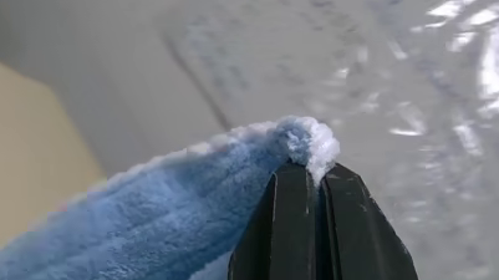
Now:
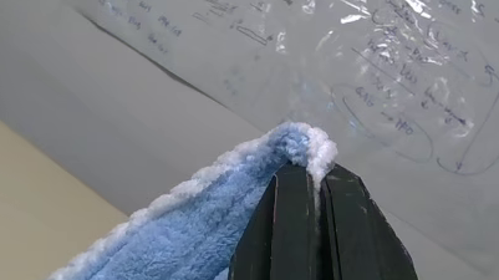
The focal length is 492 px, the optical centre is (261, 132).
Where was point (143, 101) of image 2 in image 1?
[188, 135]
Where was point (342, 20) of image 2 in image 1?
[397, 131]
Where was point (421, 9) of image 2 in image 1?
[475, 144]
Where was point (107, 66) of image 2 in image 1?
[168, 92]
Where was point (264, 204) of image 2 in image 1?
on the gripper
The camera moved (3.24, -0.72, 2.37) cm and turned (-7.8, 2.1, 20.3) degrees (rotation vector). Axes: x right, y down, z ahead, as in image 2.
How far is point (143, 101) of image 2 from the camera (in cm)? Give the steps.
Same point in image 1: (188, 135)
Lens distortion: small
Without the rotation = (188, 135) rotated by (7.8, -2.1, -20.3) degrees = (163, 98)
Disparity in x = 163 - 143 = 20 px
Pixels from centre = 163 - 261 = -98 px
Depth = (focal length * move right - pixels from centre * move ahead) / disparity = (492 * 3.24 - (-98) * 2.37) / 20 = (1594.08 - (-232.26)) / 20 = 1826.34 / 20 = 91.3 cm
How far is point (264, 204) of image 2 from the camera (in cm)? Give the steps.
Same point in image 1: it moves with the camera, so can't triangulate
Depth by eye: about 11.0 cm
